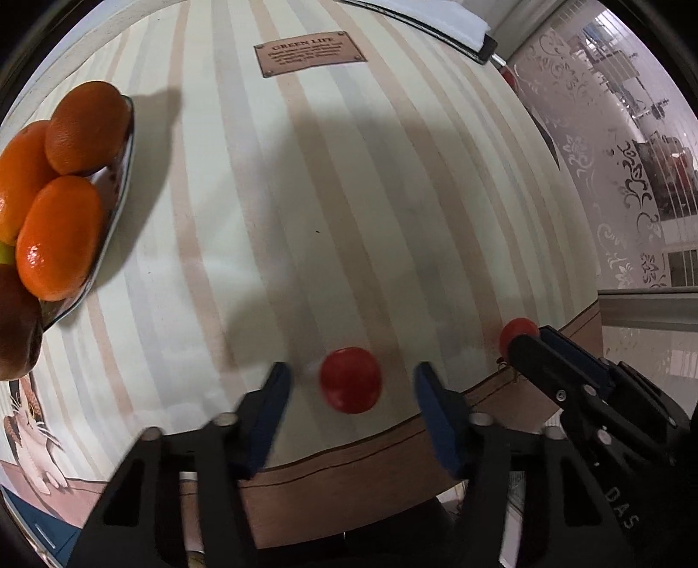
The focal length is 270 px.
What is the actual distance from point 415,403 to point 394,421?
14mm

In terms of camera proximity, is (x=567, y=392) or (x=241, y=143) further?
(x=241, y=143)

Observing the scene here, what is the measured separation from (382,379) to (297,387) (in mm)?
42

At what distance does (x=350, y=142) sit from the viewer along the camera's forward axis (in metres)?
0.127

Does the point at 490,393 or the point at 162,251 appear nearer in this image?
the point at 162,251

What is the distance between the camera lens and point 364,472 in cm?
12.5

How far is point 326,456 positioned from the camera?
0.405 ft

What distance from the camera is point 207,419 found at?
0.380 feet

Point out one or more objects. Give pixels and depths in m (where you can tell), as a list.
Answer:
- small red tomato (350,379): 0.119 m
- brown label (307,52)

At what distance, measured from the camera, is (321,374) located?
122 mm

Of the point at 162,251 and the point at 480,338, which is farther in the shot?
the point at 480,338

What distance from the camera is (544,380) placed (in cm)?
11.1

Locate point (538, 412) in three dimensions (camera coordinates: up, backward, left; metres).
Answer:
(-0.080, -0.140, -0.131)

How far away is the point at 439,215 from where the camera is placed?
0.133 m

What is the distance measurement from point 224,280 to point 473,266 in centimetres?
12.8

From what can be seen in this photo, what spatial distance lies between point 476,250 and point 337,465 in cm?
13.9

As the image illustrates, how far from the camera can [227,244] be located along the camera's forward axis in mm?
119

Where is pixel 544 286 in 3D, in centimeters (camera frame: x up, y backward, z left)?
(0.7, -14.2, -12.7)
